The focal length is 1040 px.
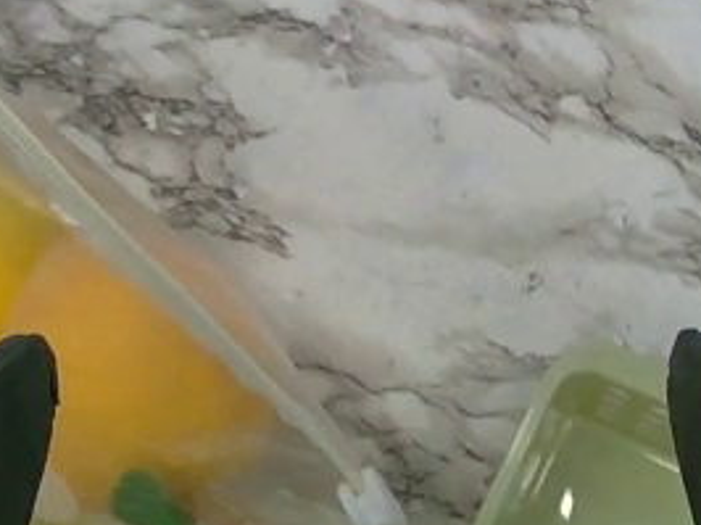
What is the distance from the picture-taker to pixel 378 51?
1.504 feet

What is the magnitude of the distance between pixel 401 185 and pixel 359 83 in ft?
0.170

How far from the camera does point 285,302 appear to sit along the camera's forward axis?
43.7 centimetres

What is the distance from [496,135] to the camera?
440 mm

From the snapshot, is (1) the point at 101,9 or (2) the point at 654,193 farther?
(1) the point at 101,9

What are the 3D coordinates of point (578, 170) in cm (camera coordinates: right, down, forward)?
(9.6, -3.9, 43.0)

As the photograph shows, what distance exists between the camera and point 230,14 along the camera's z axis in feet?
1.558

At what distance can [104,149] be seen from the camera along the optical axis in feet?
1.537

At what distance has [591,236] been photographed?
0.423 meters

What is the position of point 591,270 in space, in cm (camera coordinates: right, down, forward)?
(9.8, 0.3, 41.9)

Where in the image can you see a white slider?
(364,499)

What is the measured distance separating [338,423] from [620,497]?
0.373 feet

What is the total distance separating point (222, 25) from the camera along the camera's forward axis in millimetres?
474

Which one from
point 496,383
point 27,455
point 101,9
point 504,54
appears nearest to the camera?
point 27,455

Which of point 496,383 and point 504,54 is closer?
point 496,383

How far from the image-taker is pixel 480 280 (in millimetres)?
425

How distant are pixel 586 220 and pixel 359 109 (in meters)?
0.109

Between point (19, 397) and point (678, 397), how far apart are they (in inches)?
3.49
